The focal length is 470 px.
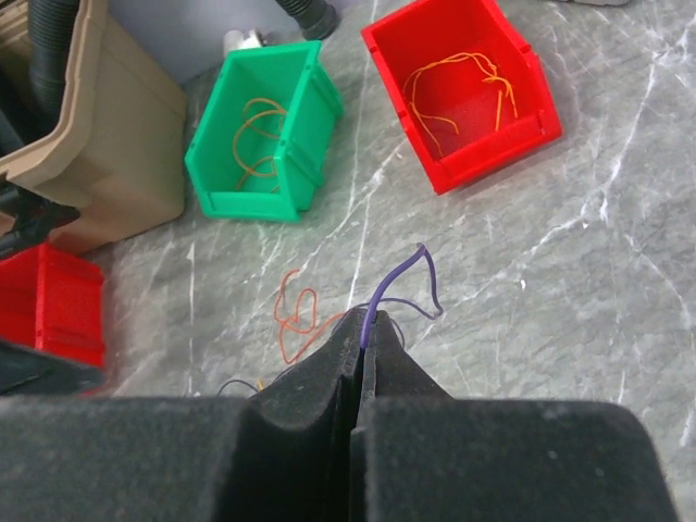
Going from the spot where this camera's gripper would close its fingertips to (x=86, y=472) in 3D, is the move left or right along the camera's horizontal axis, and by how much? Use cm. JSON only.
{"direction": "left", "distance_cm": 2.3}

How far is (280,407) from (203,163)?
472 mm

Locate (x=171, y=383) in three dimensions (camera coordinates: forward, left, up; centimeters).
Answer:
(49.9, 18.0, -12.5)

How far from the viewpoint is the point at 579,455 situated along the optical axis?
29mm

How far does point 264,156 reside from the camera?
55.7 centimetres

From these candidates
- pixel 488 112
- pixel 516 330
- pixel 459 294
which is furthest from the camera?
pixel 488 112

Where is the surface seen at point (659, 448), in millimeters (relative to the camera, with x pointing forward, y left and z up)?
(305, -213, -129)

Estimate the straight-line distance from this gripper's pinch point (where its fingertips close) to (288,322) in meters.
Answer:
0.326

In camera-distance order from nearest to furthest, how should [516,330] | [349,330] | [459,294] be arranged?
[349,330] → [516,330] → [459,294]

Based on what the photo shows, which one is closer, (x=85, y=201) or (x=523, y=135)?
(x=523, y=135)

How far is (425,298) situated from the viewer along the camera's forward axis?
41.6cm

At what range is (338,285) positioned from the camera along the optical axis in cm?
45.8

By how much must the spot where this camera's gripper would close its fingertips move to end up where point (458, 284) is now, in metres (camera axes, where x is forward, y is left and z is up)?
(0.259, -0.091, -0.002)

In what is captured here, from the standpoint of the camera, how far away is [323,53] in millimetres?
590

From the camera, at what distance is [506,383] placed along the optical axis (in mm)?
362

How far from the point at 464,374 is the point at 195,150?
0.345m

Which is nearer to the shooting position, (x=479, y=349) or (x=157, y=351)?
(x=479, y=349)

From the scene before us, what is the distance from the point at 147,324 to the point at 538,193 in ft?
1.425

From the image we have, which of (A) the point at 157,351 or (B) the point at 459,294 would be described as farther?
(A) the point at 157,351

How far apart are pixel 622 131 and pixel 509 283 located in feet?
0.560

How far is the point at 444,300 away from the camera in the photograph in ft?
1.339

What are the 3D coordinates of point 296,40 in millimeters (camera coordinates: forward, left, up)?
(622, 67, 289)

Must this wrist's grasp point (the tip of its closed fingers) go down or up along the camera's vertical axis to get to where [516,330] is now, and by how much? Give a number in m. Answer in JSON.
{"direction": "down", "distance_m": 0.038}

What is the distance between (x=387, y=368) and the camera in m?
0.093

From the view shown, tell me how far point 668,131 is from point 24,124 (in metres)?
0.670

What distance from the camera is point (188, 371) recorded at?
49.5cm

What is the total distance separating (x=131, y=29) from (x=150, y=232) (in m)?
0.258
